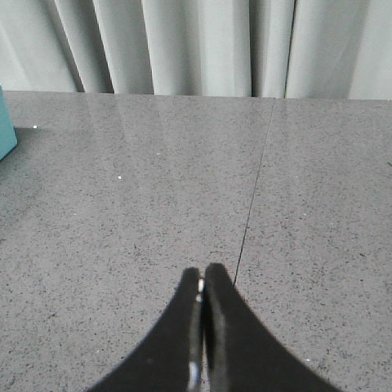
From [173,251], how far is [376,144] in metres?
0.332

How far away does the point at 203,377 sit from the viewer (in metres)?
0.086

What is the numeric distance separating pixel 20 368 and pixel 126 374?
34.1cm

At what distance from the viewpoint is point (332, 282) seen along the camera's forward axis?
15.43 inches

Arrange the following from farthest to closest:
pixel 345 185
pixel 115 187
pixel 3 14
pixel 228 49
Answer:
1. pixel 3 14
2. pixel 228 49
3. pixel 115 187
4. pixel 345 185

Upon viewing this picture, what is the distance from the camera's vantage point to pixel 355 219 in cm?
45.5

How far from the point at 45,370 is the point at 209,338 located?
31.2cm

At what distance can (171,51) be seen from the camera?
712 millimetres

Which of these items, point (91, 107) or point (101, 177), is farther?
point (91, 107)

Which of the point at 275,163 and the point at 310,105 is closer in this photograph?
the point at 275,163

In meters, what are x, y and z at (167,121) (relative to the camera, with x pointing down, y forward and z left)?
(-0.126, 0.675, 0.048)

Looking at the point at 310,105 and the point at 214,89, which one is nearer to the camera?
the point at 310,105

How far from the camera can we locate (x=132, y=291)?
406 millimetres

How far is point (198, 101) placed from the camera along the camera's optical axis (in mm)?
722

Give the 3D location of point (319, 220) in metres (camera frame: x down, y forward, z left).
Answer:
(0.027, 0.459, -0.141)

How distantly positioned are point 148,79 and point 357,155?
43.2cm

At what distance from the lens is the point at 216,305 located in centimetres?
8.9

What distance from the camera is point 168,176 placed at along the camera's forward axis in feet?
1.809

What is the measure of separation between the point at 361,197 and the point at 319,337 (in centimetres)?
20.2

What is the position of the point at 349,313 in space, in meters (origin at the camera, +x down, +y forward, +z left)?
(0.105, 0.364, -0.137)

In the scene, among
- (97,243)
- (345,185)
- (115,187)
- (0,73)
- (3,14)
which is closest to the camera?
(97,243)

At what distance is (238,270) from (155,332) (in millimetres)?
341

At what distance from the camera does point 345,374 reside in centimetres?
32.3
